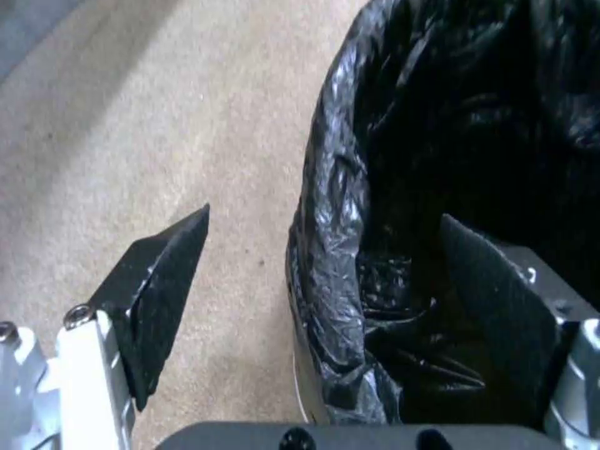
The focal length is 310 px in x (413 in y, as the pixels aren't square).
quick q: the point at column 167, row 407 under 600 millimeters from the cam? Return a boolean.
true
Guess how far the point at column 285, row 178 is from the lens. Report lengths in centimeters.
Somewhere near 41.5 centimeters.
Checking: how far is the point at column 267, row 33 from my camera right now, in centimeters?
Looks like 48.9 centimeters.
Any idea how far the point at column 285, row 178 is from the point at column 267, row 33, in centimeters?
I'd say 20.2 centimeters.
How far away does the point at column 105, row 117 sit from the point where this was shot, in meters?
Around 0.403 meters.
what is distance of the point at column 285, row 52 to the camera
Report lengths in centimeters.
48.3 centimeters or so.
